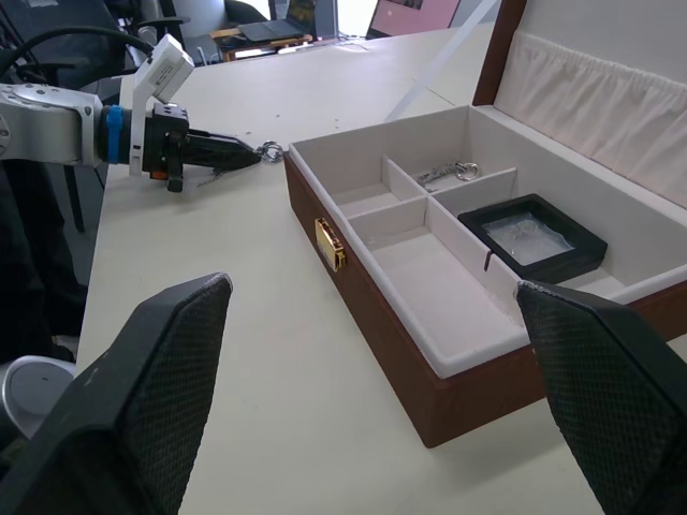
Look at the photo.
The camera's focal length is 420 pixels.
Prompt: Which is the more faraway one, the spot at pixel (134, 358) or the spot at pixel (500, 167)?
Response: I'd go with the spot at pixel (500, 167).

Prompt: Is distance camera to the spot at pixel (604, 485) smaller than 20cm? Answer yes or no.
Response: yes

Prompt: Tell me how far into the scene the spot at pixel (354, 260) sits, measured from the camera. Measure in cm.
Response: Close to 22.2cm.

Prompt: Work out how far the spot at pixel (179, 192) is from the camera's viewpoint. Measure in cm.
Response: Roughly 38.0cm from the viewpoint.

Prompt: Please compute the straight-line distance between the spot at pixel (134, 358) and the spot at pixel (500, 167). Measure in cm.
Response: ~33.0cm

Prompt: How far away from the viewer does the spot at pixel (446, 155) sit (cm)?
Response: It's about 36.8cm away.

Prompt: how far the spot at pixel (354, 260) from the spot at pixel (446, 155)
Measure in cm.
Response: approx 19.1cm

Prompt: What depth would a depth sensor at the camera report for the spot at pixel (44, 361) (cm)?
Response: Somewhere near 36.4cm.

